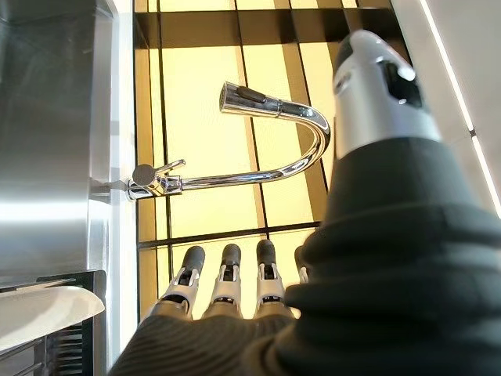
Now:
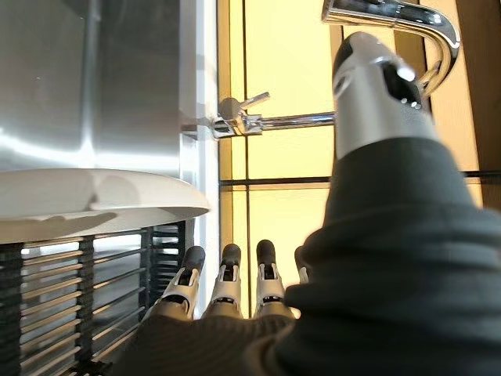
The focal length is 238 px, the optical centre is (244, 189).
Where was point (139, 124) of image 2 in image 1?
[38, 191]
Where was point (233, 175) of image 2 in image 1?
[153, 237]
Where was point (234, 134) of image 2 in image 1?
[153, 195]
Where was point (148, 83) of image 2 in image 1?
[52, 147]
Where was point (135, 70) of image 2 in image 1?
[37, 133]
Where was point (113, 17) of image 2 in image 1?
[16, 80]
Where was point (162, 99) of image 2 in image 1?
[69, 163]
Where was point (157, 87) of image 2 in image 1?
[64, 151]
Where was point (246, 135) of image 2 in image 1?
[166, 196]
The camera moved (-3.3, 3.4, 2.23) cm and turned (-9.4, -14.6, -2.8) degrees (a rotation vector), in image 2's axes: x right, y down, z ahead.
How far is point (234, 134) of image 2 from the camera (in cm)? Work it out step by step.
In image 1: (153, 195)
Lens distortion: small
With the camera's turn undone = (153, 195) rotated by (9.4, 14.6, 2.8) degrees = (218, 154)
Shift in y = 154 - 134 = 20 px
Pixels from centre = 154 - 189 = -35 px
Depth = (focal length * move down - pixels from centre * move ahead) / shift = (238 * 3.4 - (-35) * 2.23) / 20 = (809.2 - (-78.05)) / 20 = 887.25 / 20 = 44.4 cm
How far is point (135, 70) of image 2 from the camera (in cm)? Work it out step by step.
In image 1: (37, 133)
Lens distortion: small
With the camera's turn undone = (37, 133) rotated by (9.4, 14.6, 2.8) degrees = (122, 95)
Shift in y = 95 - 70 = 25 px
Pixels from centre = 95 - 189 = -94 px
Depth = (focal length * move down - pixels from centre * move ahead) / shift = (238 * 3.4 - (-94) * 2.23) / 25 = (809.2 - (-209.62)) / 25 = 1018.82 / 25 = 40.8 cm
